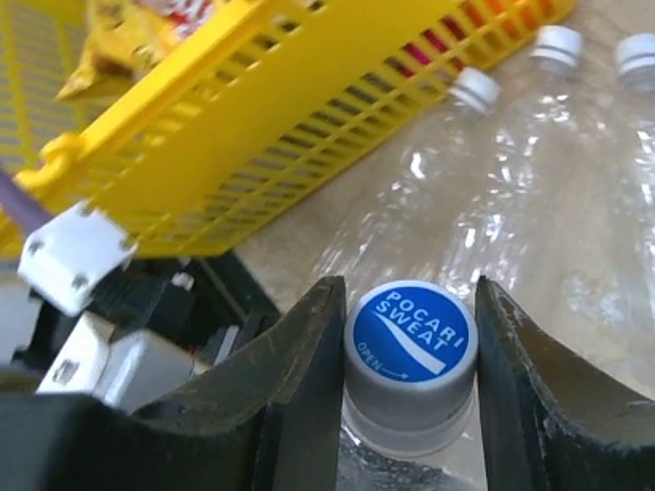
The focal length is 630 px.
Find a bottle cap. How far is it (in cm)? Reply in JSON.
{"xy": [410, 332], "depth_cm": 12.6}
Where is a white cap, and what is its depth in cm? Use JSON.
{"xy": [474, 88], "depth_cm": 44.2}
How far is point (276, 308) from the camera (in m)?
0.55
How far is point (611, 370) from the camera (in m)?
0.41
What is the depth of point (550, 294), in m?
0.43
